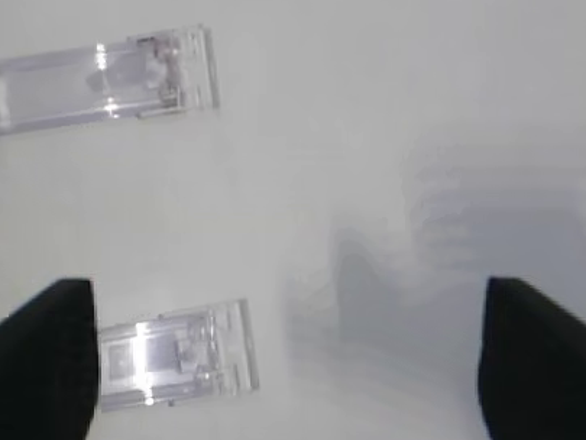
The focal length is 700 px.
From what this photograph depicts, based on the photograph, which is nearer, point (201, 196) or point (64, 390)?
point (64, 390)

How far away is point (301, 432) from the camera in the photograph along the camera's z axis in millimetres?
308

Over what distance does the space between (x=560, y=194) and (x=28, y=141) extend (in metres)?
0.24

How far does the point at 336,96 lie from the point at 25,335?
240mm

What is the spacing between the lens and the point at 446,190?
313 millimetres

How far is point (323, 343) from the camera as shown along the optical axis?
0.31 metres

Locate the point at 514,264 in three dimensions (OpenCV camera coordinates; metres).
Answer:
(0.096, 0.019, 0.309)

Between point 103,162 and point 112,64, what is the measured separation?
4.6 centimetres

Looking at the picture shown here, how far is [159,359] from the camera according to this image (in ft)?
1.03

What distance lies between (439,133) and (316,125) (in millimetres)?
55

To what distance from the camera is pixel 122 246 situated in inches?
12.51

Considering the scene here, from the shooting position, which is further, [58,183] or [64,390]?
[58,183]

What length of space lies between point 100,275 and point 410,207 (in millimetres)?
141

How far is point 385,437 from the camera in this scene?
1.005 ft

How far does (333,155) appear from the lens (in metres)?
0.32

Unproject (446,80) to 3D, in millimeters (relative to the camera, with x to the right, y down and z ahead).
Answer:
(69, -63, 316)

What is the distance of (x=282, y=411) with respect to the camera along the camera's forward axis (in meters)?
0.31

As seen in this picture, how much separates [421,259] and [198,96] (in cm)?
12.5

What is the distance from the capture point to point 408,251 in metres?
0.31

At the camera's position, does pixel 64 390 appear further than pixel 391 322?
No

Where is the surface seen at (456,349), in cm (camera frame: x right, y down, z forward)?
(7.0, 5.5, 30.8)
